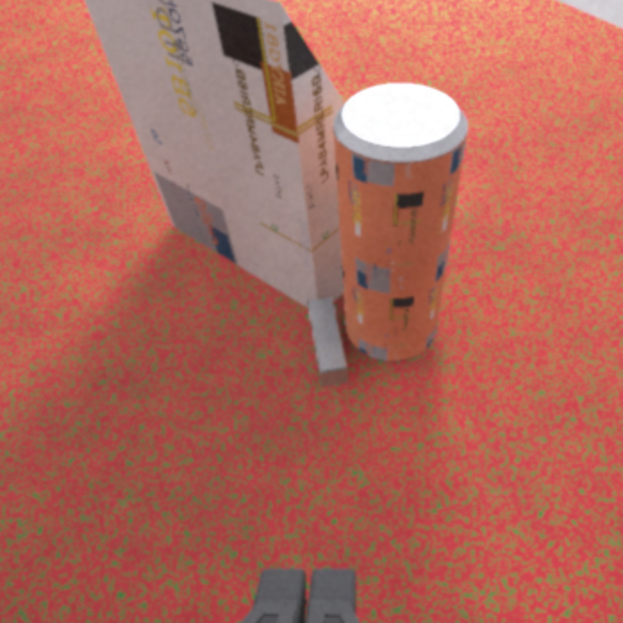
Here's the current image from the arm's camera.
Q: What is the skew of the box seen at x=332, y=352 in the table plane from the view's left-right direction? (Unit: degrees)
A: around 83 deg
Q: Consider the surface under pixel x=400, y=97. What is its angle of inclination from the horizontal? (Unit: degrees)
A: around 0 deg
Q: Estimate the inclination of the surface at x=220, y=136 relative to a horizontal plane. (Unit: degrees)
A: around 90 deg
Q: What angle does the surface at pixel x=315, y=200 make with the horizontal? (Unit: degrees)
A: around 89 deg
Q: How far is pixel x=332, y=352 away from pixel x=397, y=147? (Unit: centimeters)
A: around 12.2 centimeters
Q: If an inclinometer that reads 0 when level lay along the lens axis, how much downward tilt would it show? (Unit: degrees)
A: around 49 deg
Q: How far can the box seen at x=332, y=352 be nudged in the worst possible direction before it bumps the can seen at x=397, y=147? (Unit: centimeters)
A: around 0.5 centimeters
